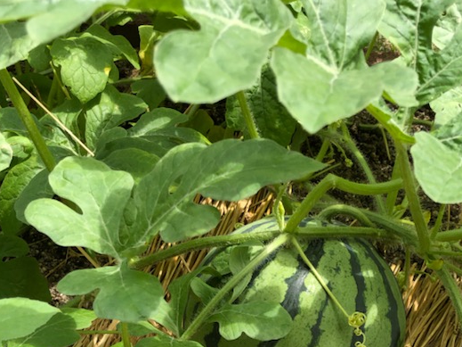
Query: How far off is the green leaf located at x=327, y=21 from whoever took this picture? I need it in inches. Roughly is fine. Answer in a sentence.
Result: The range from the camera to the green leaf located at x=327, y=21 is 31 in.
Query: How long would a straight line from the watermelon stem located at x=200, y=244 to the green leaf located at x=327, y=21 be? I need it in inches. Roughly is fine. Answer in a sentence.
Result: A string stretched from the watermelon stem located at x=200, y=244 to the green leaf located at x=327, y=21 would measure 9 in.
